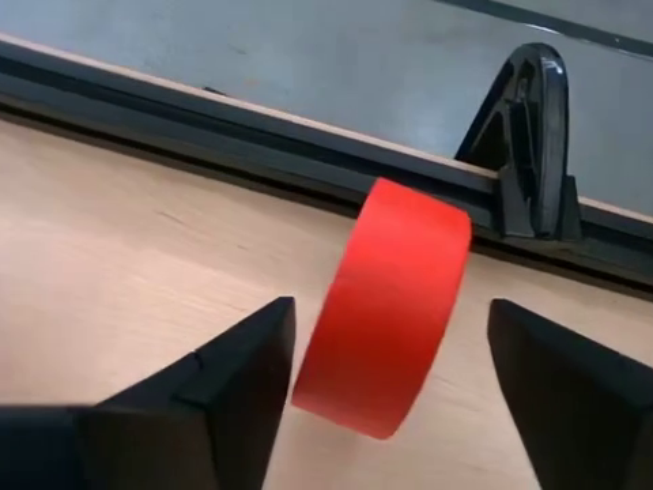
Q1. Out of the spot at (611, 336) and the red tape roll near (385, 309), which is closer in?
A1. The red tape roll near (385, 309)

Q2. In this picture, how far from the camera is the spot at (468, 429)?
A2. Around 130 mm

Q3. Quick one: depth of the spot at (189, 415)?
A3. Around 56 mm

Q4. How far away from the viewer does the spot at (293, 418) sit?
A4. Around 130 mm

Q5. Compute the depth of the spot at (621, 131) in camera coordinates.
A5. Around 999 mm

